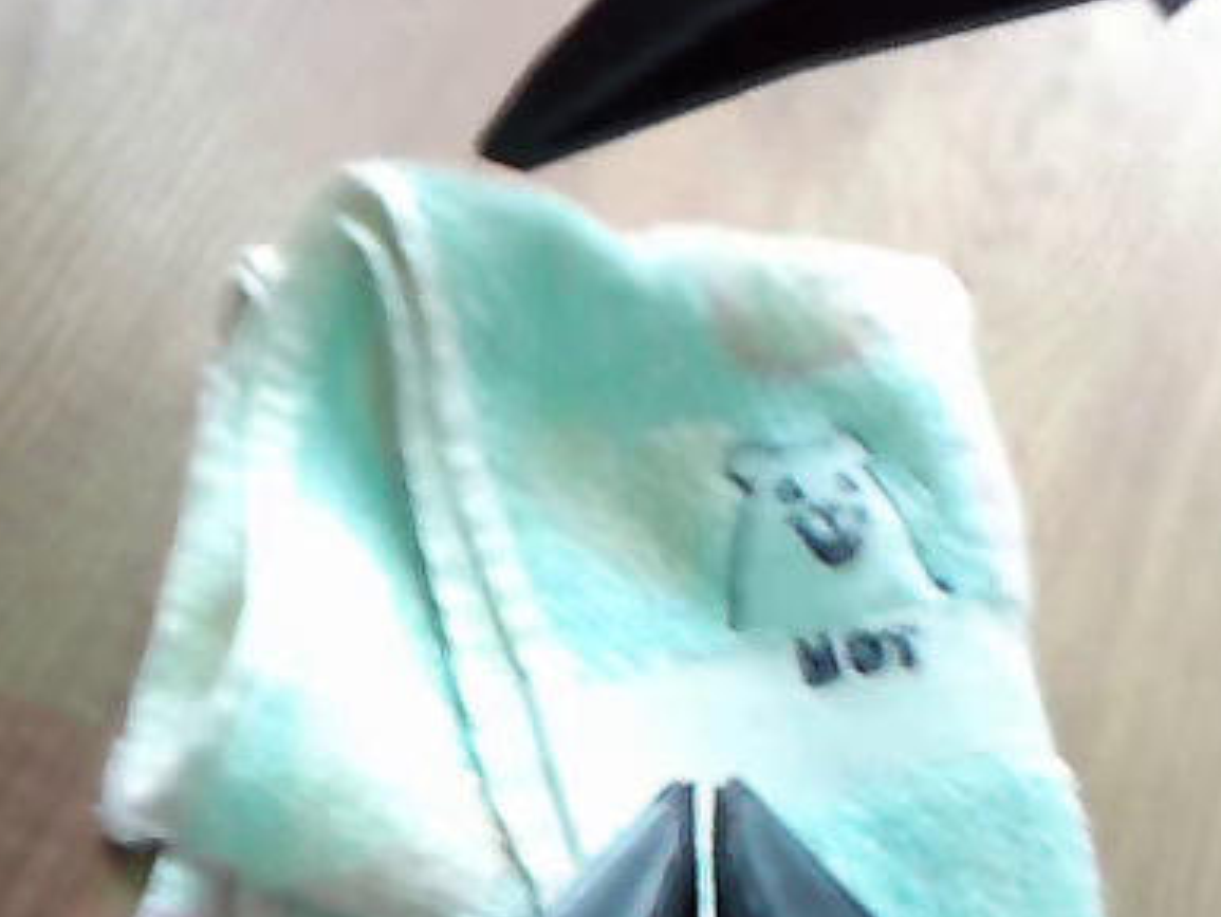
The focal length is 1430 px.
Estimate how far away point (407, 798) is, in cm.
16.8
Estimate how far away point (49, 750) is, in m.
0.196
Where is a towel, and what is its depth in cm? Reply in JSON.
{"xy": [575, 515], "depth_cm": 19.7}
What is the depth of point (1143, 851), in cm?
24.3
